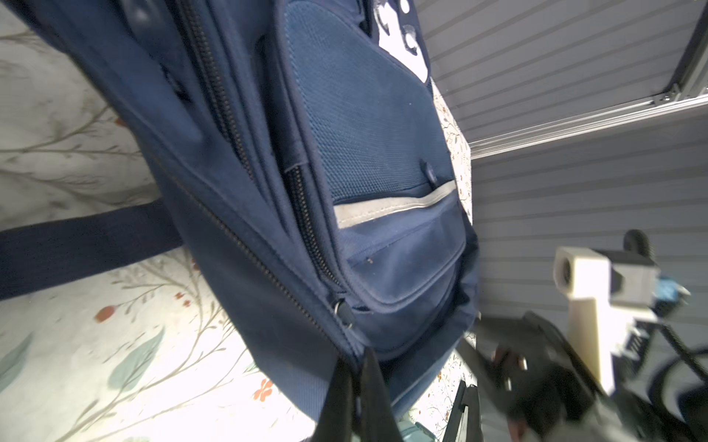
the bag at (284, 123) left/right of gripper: left
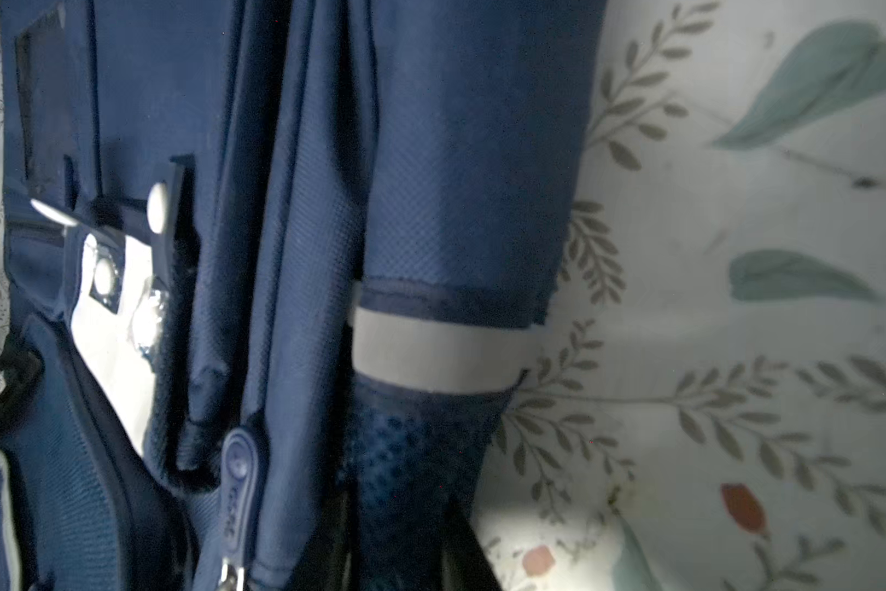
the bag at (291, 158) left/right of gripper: left
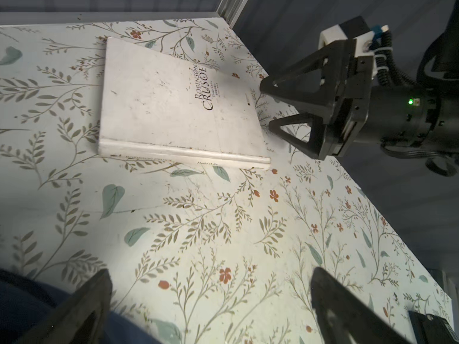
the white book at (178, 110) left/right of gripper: left
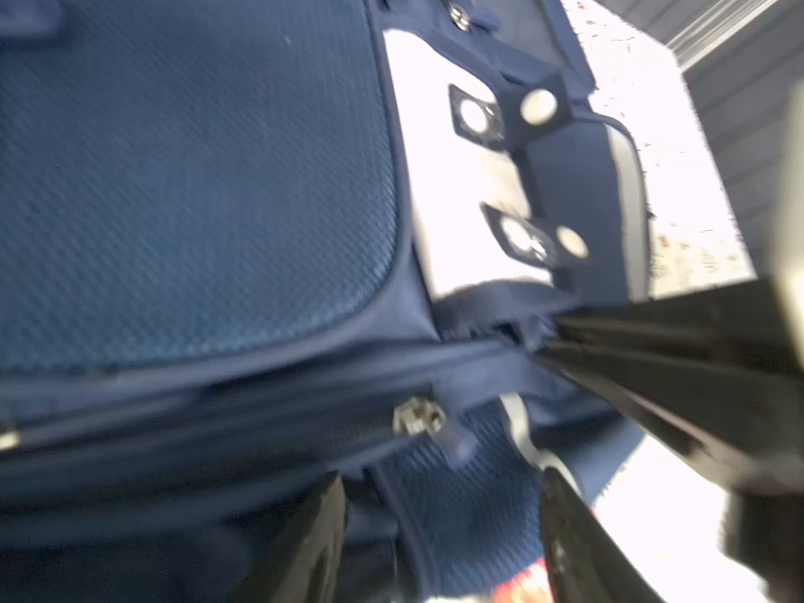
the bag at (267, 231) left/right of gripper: left
